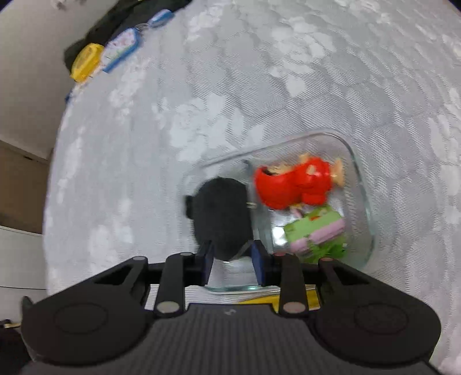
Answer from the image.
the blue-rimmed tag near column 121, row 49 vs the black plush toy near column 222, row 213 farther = the blue-rimmed tag
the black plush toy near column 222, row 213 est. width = 0.06 m
